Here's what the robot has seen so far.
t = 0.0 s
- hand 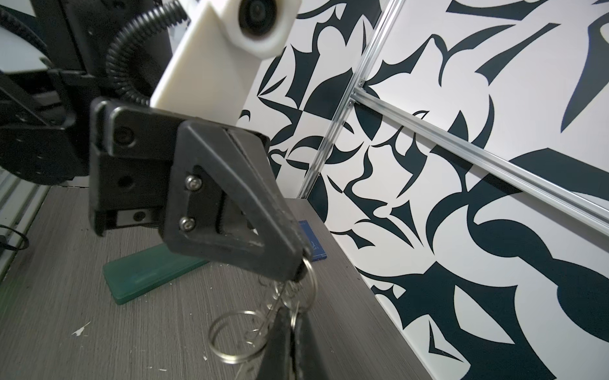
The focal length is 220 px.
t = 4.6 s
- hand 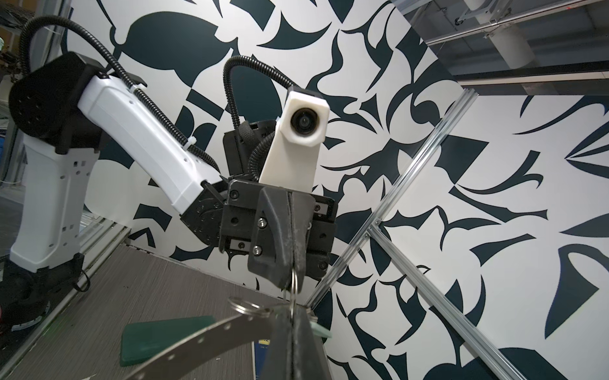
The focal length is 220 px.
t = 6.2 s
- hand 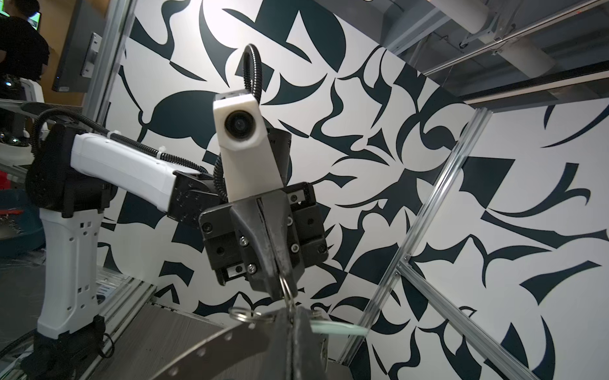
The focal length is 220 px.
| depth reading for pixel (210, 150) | 65.1 centimeters |
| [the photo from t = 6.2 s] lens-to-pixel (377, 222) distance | 76.7 centimeters |
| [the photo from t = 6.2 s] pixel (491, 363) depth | 47.7 centimeters |
